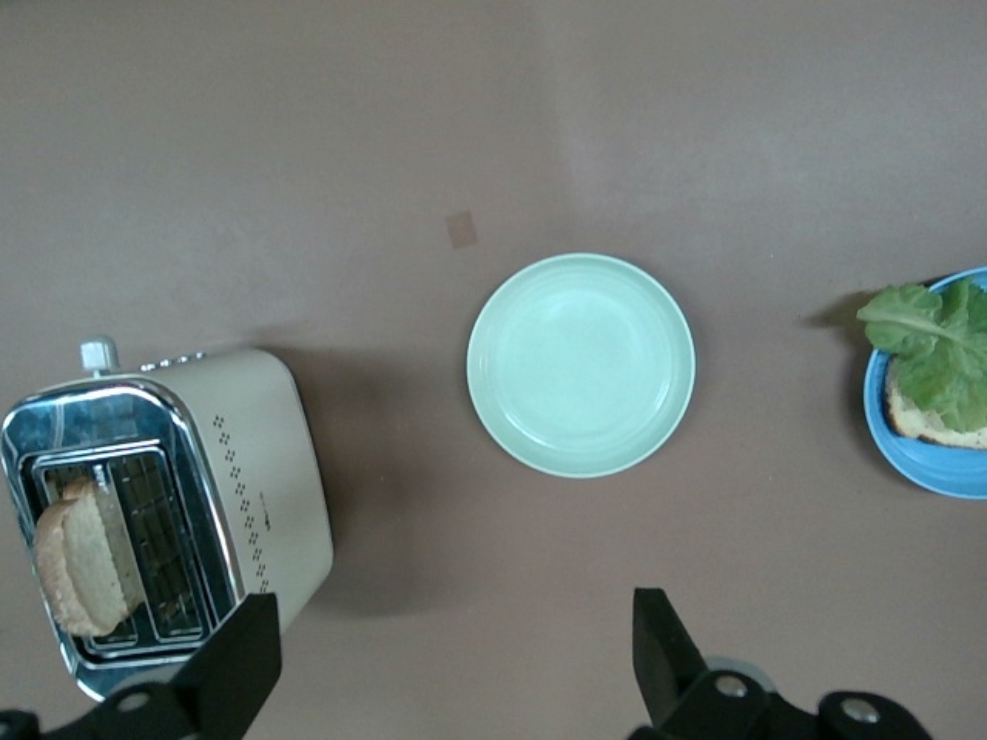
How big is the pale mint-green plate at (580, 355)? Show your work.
Real span ≈ 20.0 cm
Opposite edges: (468, 365), (694, 365)
Apparent span = 694 - 468 = 226 px
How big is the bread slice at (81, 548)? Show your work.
Real span ≈ 10.2 cm
Opposite edges: (65, 490), (105, 634)
Apparent span = sqrt((105 - 65)^2 + (634 - 490)^2) = 149 px
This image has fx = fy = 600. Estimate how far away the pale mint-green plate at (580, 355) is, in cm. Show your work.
Depth = focal length * real span / apparent span = 600 * 20.0 / 226 = 53.1 cm
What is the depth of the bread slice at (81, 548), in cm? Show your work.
Depth = focal length * real span / apparent span = 600 * 10.2 / 149 = 41.1 cm
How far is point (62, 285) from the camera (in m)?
0.589
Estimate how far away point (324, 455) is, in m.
0.592
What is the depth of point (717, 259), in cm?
52.3
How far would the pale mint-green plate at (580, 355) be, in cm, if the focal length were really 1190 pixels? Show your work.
Depth = focal length * real span / apparent span = 1190 * 20.0 / 226 = 105.3 cm
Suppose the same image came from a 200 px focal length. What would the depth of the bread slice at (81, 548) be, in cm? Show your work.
Depth = focal length * real span / apparent span = 200 * 10.2 / 149 = 13.7 cm
